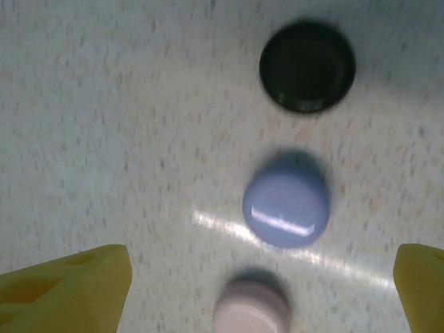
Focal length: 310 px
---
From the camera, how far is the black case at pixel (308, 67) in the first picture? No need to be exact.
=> 6 in.
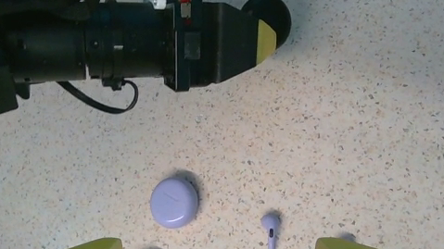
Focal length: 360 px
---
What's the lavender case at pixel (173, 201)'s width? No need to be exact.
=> 2 in.
